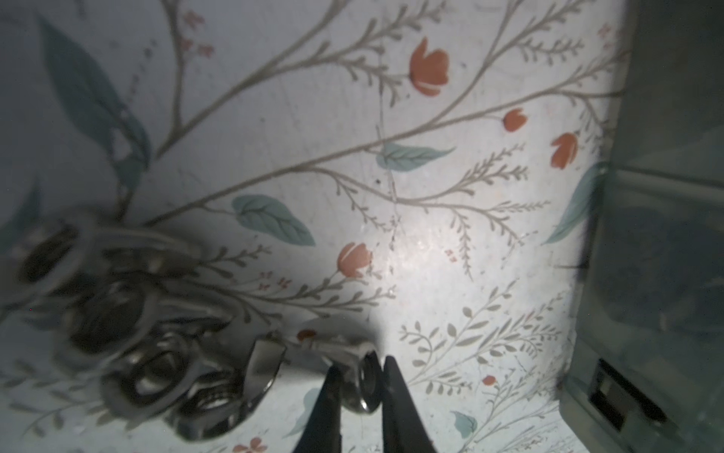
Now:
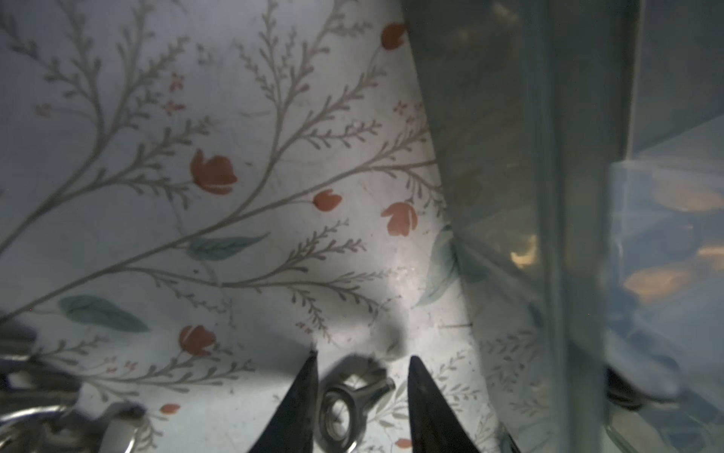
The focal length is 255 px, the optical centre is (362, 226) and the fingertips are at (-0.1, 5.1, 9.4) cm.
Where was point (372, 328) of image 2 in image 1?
[504, 262]
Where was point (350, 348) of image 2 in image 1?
[480, 282]
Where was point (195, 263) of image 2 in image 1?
[380, 172]
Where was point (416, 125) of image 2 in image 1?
[609, 52]
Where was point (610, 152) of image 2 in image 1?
out of view
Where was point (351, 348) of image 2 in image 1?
[481, 282]
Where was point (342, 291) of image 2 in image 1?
[494, 221]
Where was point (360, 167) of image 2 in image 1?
[552, 89]
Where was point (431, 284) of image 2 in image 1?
[564, 222]
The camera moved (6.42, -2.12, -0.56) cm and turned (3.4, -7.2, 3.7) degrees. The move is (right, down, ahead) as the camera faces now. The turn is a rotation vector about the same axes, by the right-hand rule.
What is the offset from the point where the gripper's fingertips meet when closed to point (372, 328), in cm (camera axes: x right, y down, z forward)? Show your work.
Match in image 1: (504, 262)
Lens distortion: small
Without the rotation = (504, 262) rotated by (-3.4, 7.2, -3.7) degrees = (554, 270)
Parallax in x = 554 − 372 = 182 px
Pixels from centre = 554 − 362 = 192 px
Depth = (focal length × move right − pixels from centre × move ahead) ÷ parallax = (255 × 6.42 − 192 × (-0.56)) ÷ 182 = (1637.1 − (-107.52)) ÷ 182 = 1744.62 ÷ 182 = 9.6 cm
Right of the camera ≈ 0.4 cm
Down from the camera ≈ 3.6 cm
Offset = (right, down, depth) − fingertips = (0.4, 3.6, 9.6) − (-0.1, 5.1, 9.4) = (0.5, -1.5, 0.2) cm
Between the fingers? maybe
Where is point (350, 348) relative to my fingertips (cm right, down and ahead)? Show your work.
Match in image 1: (480, 282)
Lens distortion: small
Without the rotation = (480, 282) rotated by (-3.4, 7.2, -3.7) degrees = (528, 293)
Parallax in x = 528 − 350 = 178 px
Pixels from centre = 528 − 362 = 166 px
Depth = (focal length × move right − pixels from centre × move ahead) ÷ parallax = (255 × 6.42 − 166 × (-0.56)) ÷ 178 = (1637.1 − (-92.96)) ÷ 178 = 1730.06 ÷ 178 = 9.7 cm
Right of the camera ≈ -0.5 cm
Down from the camera ≈ 4.4 cm
Offset = (right, down, depth) − fingertips = (-0.5, 4.4, 9.7) − (-0.1, 5.1, 9.4) = (-0.4, -0.7, 0.3) cm
Between the fingers? maybe
